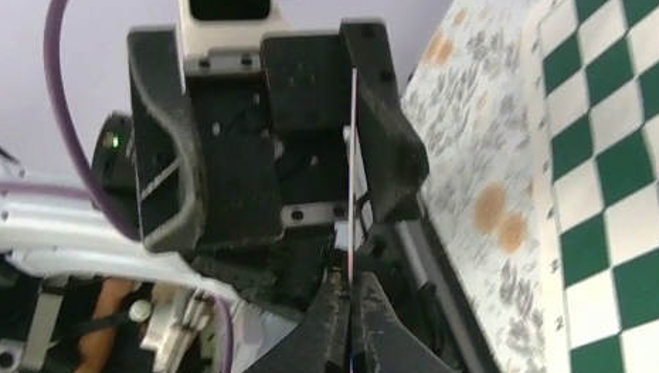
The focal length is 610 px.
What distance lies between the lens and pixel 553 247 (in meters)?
0.379

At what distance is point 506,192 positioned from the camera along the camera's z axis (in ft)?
1.463

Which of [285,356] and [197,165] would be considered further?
[197,165]

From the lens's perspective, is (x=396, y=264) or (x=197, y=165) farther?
(x=396, y=264)

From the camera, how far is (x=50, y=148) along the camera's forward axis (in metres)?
0.769

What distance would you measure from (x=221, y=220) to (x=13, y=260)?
32.5cm

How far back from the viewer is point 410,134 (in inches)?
8.76

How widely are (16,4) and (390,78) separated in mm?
563

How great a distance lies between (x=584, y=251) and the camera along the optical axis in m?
0.353

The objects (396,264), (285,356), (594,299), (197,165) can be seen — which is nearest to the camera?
(285,356)

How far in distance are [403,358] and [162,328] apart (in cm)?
145.6

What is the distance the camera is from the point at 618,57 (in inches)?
14.86

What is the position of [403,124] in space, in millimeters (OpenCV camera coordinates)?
(28, -23, 231)

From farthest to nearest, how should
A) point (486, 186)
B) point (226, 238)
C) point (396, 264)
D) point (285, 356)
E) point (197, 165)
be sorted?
point (396, 264), point (486, 186), point (226, 238), point (197, 165), point (285, 356)

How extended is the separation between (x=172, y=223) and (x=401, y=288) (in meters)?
0.341

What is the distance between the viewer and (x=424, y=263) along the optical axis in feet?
1.730

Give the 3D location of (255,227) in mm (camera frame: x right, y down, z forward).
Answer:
(-32, 18, 268)

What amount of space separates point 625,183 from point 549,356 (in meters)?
0.110

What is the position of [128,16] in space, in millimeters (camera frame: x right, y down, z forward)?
(-223, -189, 697)

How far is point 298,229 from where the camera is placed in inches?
11.20

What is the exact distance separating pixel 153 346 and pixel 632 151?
1339 millimetres

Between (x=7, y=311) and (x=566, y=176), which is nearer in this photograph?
(x=566, y=176)

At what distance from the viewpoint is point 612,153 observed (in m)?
0.356
